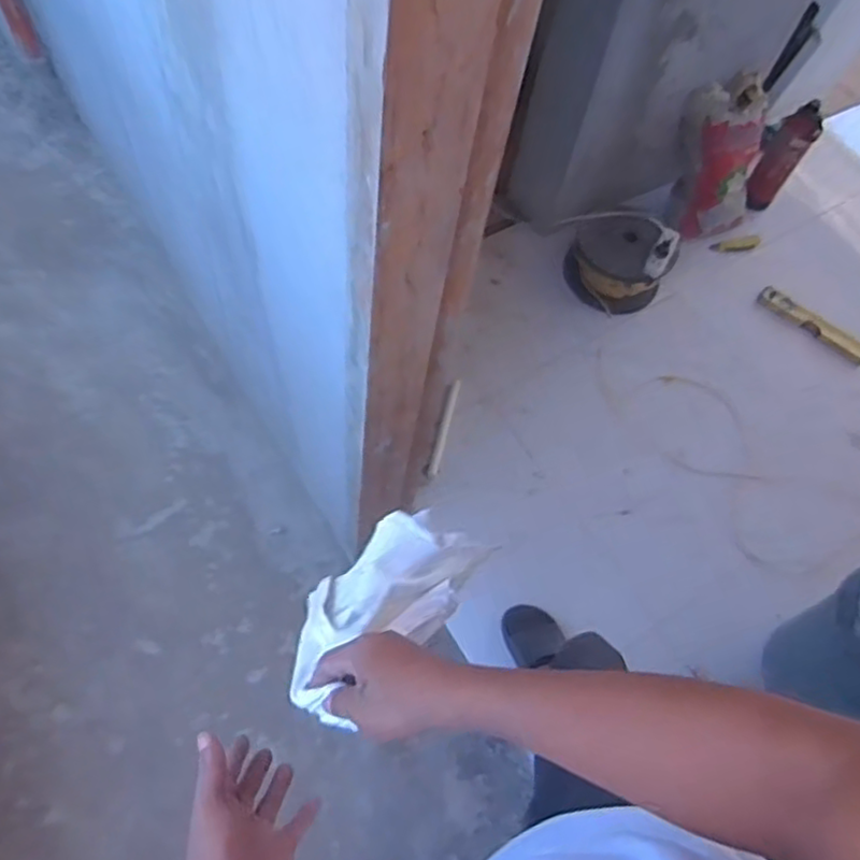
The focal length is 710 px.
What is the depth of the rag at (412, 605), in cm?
71.4
